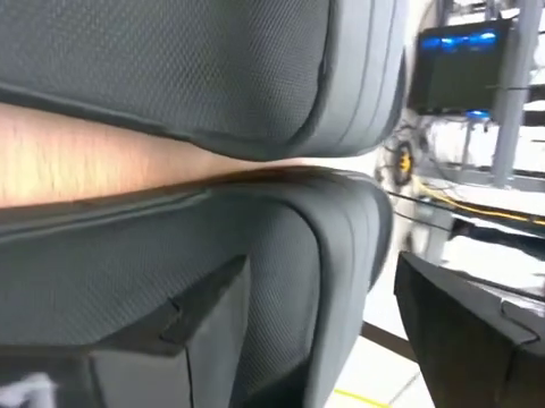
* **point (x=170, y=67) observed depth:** 3.3 inches
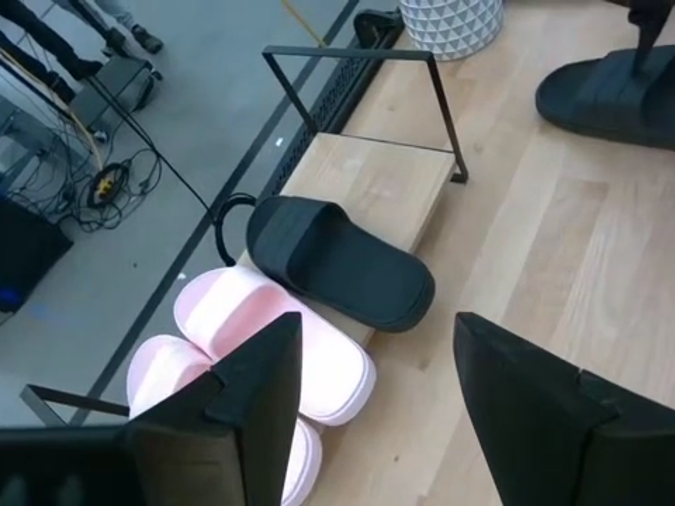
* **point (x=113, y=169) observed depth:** 96.2 inches
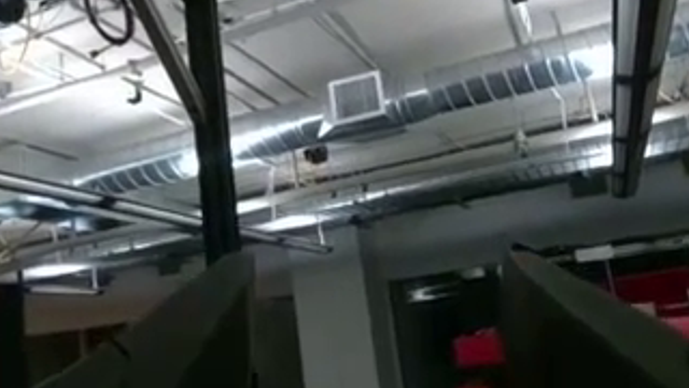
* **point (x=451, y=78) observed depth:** 167.9 inches
